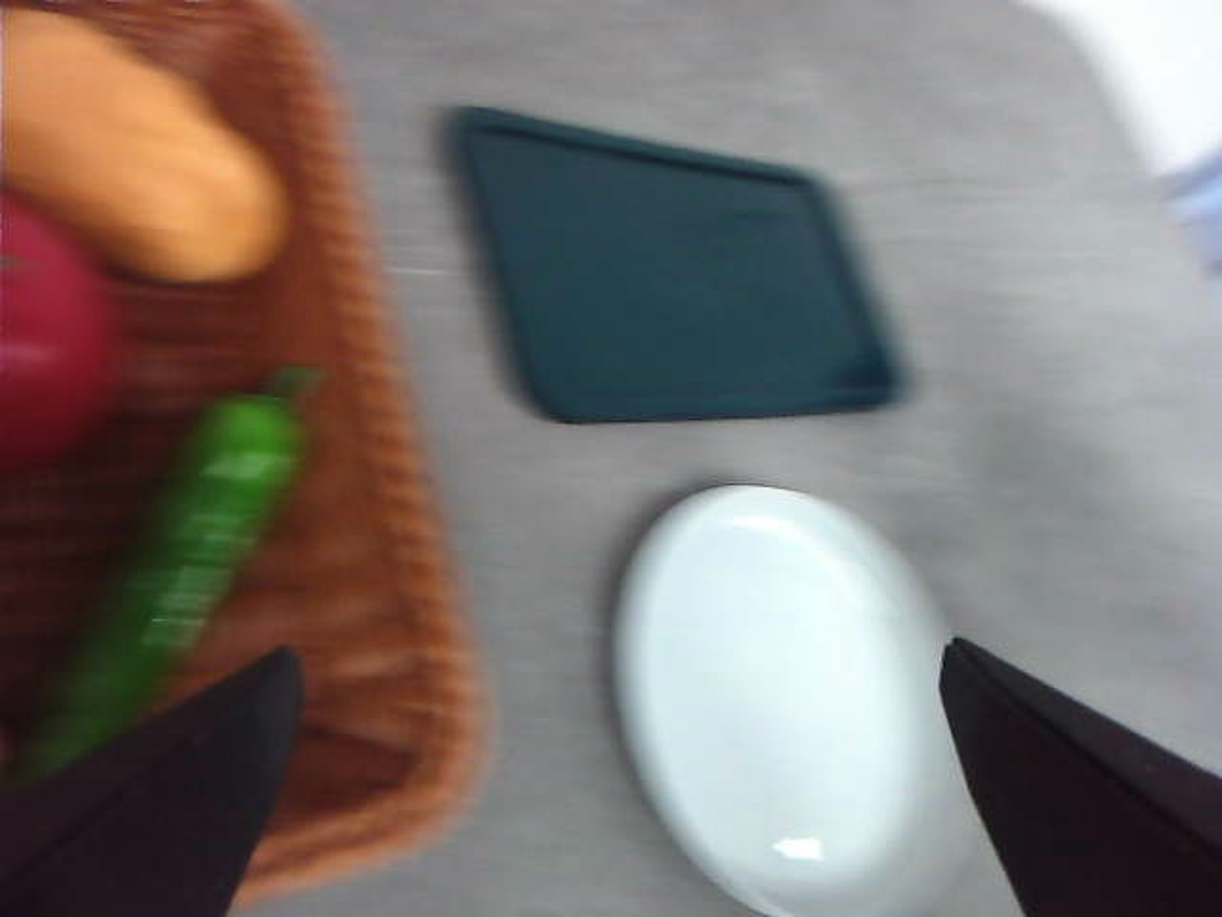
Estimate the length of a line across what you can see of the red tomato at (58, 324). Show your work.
Real size ≈ 6.3 cm
Edges: (58, 228), (58, 455)
Size in pixels = 455 - 228 = 227 px
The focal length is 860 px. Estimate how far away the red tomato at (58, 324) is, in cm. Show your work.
Distance = focal length · real size / size in pixels = 860 · 6.3 / 227 = 23.9 cm
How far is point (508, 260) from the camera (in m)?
0.407
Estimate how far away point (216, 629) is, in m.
0.279
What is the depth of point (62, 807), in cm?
8.1
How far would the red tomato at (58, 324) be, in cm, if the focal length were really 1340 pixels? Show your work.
Distance = focal length · real size / size in pixels = 1340 · 6.3 / 227 = 37.2 cm
